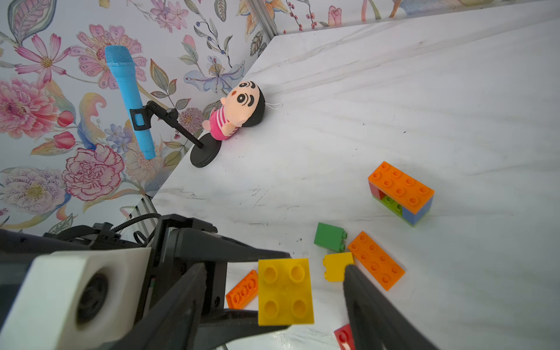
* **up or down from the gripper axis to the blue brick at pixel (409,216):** down
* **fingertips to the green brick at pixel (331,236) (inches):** 8
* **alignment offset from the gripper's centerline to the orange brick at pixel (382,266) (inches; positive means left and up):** [-5, -5]
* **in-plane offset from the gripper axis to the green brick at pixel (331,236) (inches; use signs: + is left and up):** [-3, -5]
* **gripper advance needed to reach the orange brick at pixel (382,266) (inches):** 4
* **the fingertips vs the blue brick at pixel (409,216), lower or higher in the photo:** lower
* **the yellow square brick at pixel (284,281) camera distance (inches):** 4
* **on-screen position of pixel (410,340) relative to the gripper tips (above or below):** below
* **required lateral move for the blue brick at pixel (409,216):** right
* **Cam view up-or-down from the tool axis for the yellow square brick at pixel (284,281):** down
